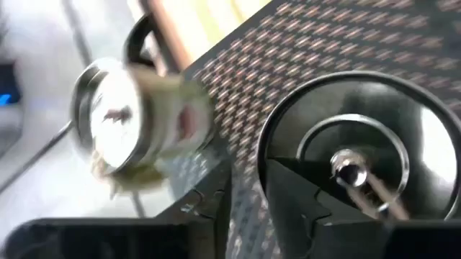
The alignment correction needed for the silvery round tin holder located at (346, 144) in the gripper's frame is 0.050 metres right and 0.007 metres up.
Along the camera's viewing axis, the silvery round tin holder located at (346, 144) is 0.123 metres out.
